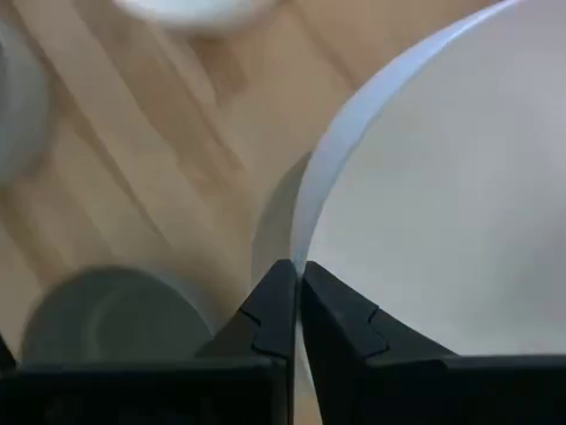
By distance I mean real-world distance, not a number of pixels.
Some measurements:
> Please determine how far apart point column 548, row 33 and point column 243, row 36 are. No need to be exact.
about 23 centimeters
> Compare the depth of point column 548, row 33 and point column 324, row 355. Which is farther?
point column 548, row 33
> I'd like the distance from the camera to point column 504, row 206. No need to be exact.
about 13 centimeters
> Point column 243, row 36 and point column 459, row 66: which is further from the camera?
point column 243, row 36
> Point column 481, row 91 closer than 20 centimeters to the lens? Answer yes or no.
yes
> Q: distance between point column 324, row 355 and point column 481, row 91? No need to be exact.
about 9 centimeters
